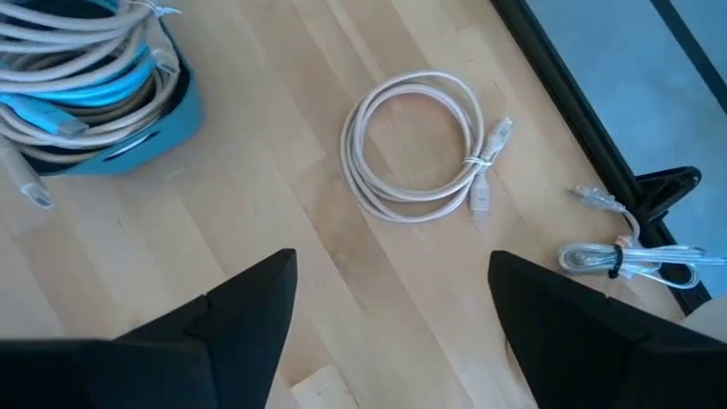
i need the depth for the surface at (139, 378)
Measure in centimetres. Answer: Somewhere near 4.3 cm.
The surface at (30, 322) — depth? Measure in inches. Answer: About 12.7 in.
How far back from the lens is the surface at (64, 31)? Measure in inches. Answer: Looks like 9.3 in.
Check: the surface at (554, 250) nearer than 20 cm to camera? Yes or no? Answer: No
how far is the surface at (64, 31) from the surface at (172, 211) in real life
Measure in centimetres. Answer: ~16.3 cm
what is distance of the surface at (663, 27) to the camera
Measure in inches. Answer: The camera is 54.6 in from the surface at (663, 27).
